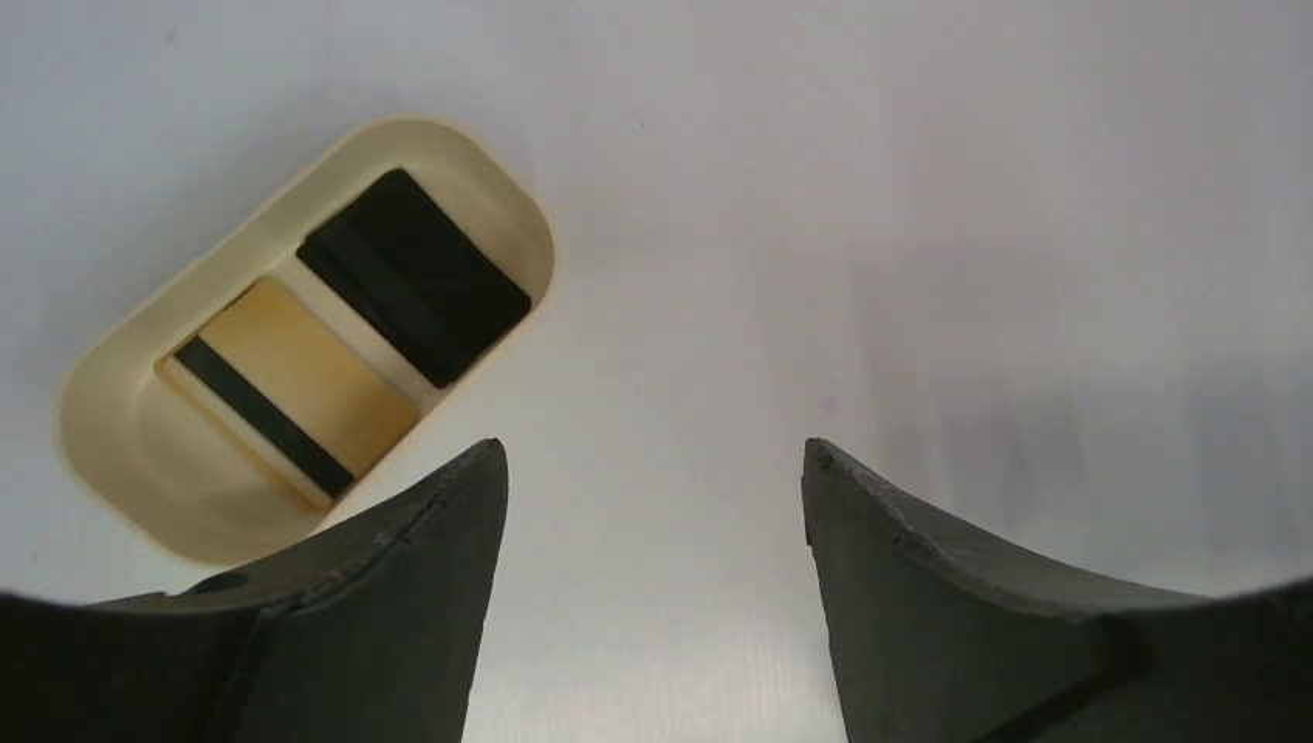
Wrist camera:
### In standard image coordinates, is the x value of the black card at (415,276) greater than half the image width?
no

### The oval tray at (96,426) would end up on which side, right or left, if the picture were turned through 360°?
left

